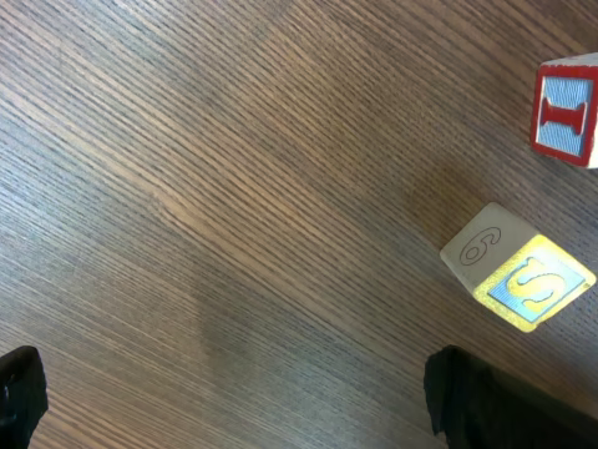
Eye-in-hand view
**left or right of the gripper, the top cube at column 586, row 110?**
Right

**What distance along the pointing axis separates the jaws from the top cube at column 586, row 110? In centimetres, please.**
5.0 centimetres

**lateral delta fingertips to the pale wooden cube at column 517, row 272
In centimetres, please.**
Right: 9.3 centimetres

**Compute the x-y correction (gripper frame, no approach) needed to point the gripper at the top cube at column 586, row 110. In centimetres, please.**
Right: 10.2 centimetres and up: 5.1 centimetres

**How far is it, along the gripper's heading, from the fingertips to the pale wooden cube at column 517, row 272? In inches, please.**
1.7 inches

